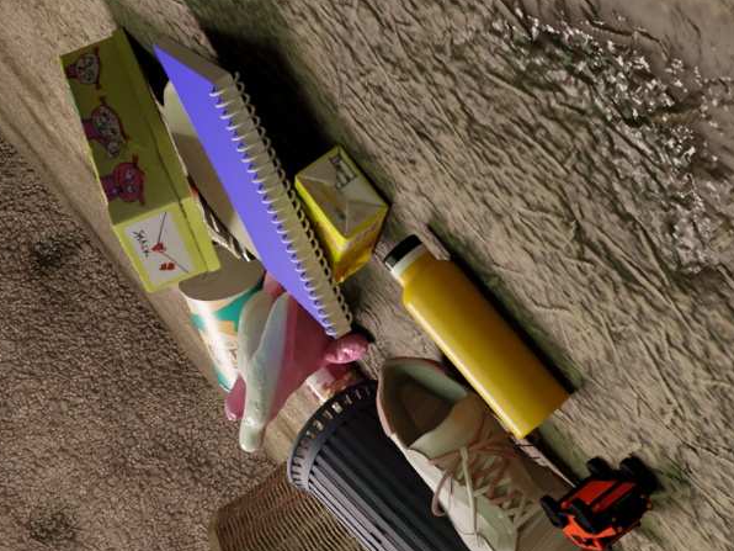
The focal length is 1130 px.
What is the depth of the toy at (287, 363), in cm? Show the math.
Edge pixels: (318, 321), (240, 447)
Real size ≈ 14.3 cm
Apparent size = sqrt((318 - 240)^2 + (447 - 321)^2) = 148 px
Depth = focal length * real size / apparent size = 1130 * 14.3 / 148 = 109.2 cm
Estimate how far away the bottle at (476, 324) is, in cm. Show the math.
Edge pixels: (395, 245), (546, 420)
Real size ≈ 14.8 cm
Apparent size = sqrt((546 - 395)^2 + (420 - 245)^2) = 231 px
Depth = focal length * real size / apparent size = 1130 * 14.8 / 231 = 72.4 cm
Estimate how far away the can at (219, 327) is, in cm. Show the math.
Edge pixels: (259, 262), (225, 389)
Real size ≈ 14.8 cm
Apparent size = sqrt((259 - 225)^2 + (389 - 262)^2) = 131 px
Depth = focal length * real size / apparent size = 1130 * 14.8 / 131 = 127.7 cm
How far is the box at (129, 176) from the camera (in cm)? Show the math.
Edge pixels: (84, 46), (183, 281)
Real size ≈ 23.8 cm
Apparent size = sqrt((183 - 84)^2 + (281 - 46)^2) = 255 px
Depth = focal length * real size / apparent size = 1130 * 23.8 / 255 = 105.5 cm
